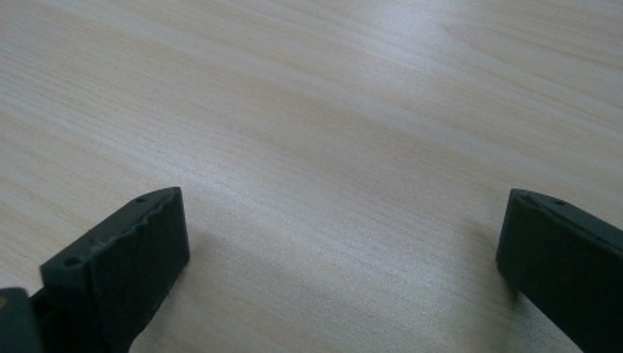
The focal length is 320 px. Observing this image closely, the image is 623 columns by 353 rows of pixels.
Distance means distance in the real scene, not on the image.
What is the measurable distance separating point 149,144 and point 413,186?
11.4cm

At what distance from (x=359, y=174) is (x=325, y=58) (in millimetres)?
65

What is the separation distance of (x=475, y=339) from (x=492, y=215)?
46mm

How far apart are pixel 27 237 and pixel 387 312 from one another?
0.138 meters

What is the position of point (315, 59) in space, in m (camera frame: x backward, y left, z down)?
(-0.159, -0.002, -0.058)

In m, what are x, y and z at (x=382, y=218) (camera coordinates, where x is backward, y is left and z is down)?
(-0.125, -0.028, 0.017)

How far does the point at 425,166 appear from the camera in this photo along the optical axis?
13.4 centimetres

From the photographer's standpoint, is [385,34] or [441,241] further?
[385,34]

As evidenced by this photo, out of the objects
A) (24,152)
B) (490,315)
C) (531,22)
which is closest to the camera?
(490,315)

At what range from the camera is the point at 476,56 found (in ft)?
0.526

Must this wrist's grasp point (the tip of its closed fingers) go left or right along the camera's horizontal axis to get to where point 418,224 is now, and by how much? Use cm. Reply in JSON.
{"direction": "right", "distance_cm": 3.3}

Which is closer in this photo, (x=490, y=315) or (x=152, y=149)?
(x=490, y=315)

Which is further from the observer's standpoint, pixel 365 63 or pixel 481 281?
pixel 365 63

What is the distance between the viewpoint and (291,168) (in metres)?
0.134

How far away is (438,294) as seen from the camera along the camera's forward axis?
11.3cm

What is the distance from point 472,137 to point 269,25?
116 millimetres

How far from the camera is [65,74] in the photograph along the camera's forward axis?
0.156 meters

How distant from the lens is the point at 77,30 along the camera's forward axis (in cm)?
16.8

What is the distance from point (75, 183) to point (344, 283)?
11.6 cm

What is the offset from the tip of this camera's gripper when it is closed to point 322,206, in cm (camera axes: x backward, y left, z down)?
(-1.5, 0.4, 0.6)

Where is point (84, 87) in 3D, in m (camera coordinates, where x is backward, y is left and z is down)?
(-0.152, 0.109, -0.043)

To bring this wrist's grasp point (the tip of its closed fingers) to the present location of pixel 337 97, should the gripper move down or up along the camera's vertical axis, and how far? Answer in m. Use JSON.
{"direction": "up", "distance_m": 0.043}

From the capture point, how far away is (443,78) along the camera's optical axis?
154 millimetres

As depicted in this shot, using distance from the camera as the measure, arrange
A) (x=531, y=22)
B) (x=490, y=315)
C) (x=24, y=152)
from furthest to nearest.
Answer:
(x=531, y=22) → (x=24, y=152) → (x=490, y=315)

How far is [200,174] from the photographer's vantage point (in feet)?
0.436

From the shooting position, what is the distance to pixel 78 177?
0.132 meters

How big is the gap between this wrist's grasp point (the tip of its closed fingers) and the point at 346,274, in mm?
30
